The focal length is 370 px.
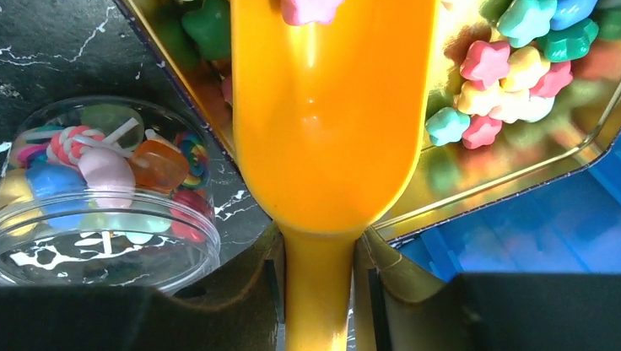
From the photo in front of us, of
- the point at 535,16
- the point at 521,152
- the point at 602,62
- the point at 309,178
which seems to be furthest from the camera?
the point at 521,152

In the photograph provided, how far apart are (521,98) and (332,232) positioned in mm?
142

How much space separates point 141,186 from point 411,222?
0.14m

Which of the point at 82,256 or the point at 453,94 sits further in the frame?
the point at 82,256

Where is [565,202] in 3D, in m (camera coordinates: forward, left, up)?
(0.261, -0.190, -0.020)

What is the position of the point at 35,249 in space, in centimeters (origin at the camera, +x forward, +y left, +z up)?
(21.2, 15.6, -4.2)

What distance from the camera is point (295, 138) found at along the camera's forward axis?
5.19 inches

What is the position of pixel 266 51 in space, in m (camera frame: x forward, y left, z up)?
(0.123, 0.015, 0.041)

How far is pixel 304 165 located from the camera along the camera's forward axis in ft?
0.42

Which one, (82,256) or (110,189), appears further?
(82,256)

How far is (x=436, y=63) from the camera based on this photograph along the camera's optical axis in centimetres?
17.8

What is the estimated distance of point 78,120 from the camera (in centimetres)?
14.2

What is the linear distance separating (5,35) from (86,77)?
0.083ft

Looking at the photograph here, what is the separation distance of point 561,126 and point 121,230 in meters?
0.23

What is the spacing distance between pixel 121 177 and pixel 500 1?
173mm

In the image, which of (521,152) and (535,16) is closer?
(535,16)

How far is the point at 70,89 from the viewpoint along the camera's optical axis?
0.479ft

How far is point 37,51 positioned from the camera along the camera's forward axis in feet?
0.43

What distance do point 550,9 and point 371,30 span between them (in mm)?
86

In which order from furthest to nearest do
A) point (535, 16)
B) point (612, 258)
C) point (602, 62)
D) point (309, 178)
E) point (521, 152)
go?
1. point (612, 258)
2. point (521, 152)
3. point (602, 62)
4. point (535, 16)
5. point (309, 178)

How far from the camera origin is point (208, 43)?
0.13 meters

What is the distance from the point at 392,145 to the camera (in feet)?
0.40

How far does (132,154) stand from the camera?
0.14 metres
